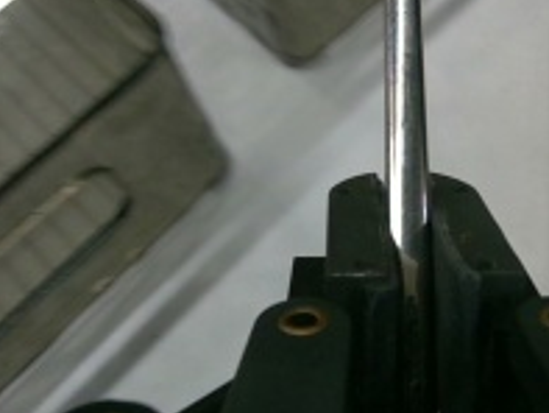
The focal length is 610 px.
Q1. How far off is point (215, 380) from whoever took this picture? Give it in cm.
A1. around 19.4 cm

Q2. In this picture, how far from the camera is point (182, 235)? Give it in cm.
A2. around 21.3 cm

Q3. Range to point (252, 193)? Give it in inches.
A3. around 8.4 in

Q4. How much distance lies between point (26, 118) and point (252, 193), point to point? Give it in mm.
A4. around 94 mm

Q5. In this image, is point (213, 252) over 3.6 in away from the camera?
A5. yes

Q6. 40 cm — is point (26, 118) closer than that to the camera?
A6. yes

